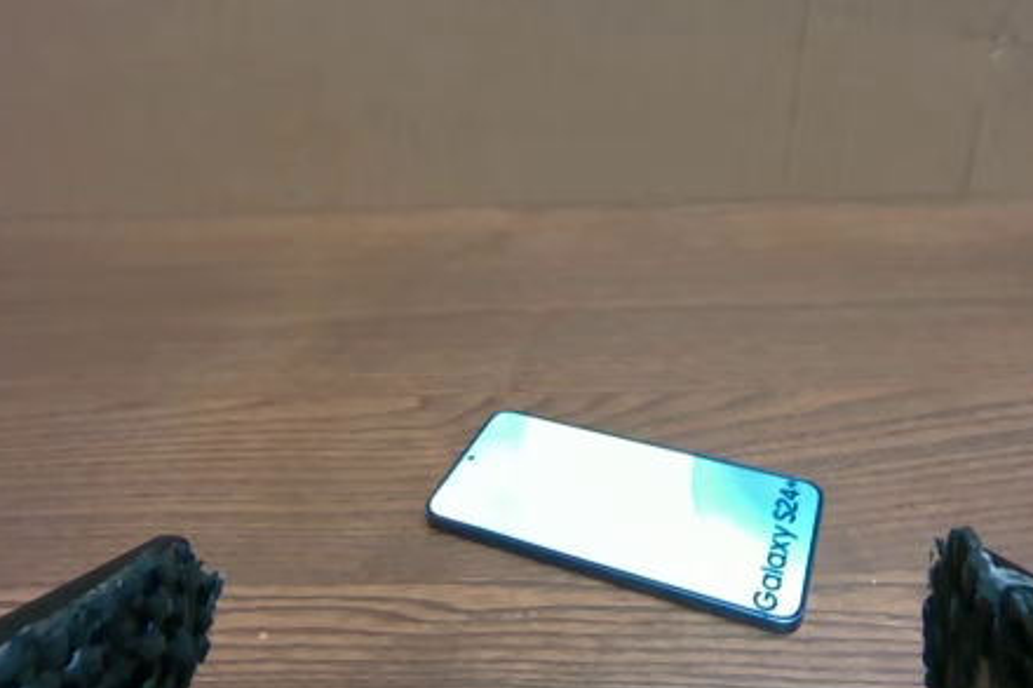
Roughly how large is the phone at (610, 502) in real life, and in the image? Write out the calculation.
Physical size ≈ 15.8 cm
Endpoints: (458, 458), (810, 561)
Size in the image = √((810 - 458)² + (561 - 458)²) = 367 px
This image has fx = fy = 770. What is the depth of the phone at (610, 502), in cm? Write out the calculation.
Depth = focal length × physical size / size in the image = 770 × 15.8 / 367 = 33.1 cm
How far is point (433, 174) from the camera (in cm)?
61.3
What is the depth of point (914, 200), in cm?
60.6
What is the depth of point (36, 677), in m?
0.068
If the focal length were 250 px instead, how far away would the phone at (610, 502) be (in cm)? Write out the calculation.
Depth = focal length × physical size / size in the image = 250 × 15.8 / 367 = 10.8 cm
